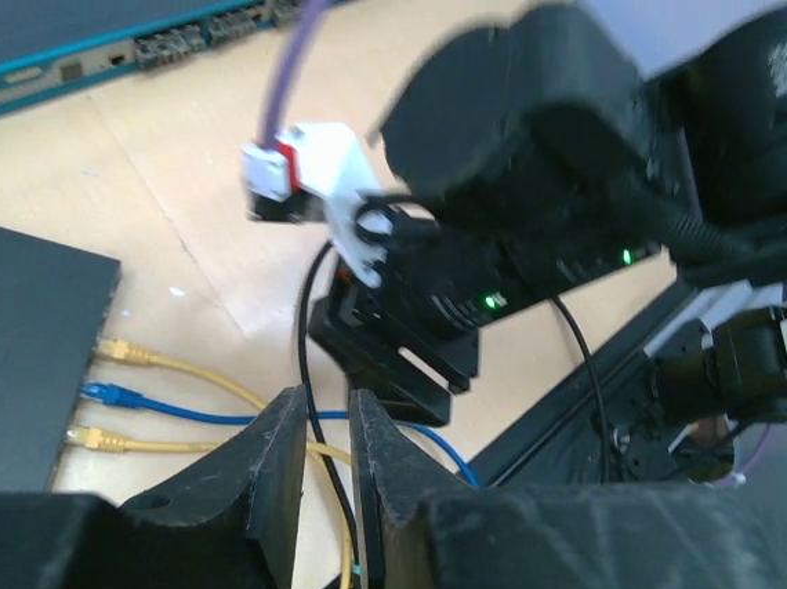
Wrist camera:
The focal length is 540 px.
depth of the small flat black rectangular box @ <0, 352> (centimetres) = 32
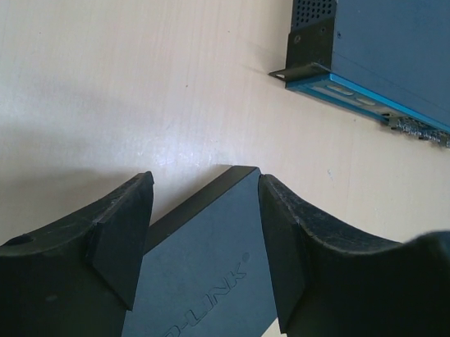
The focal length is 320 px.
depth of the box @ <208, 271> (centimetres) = 18
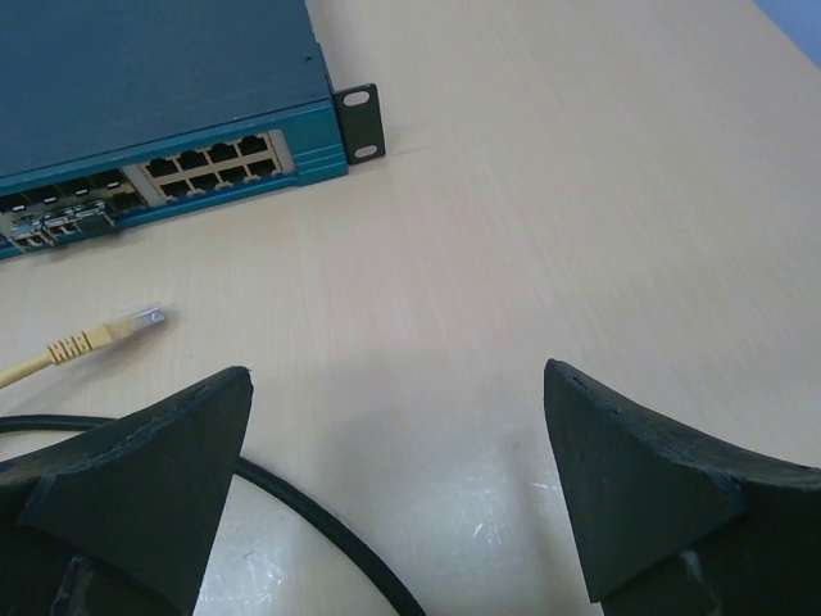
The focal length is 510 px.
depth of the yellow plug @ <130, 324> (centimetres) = 21
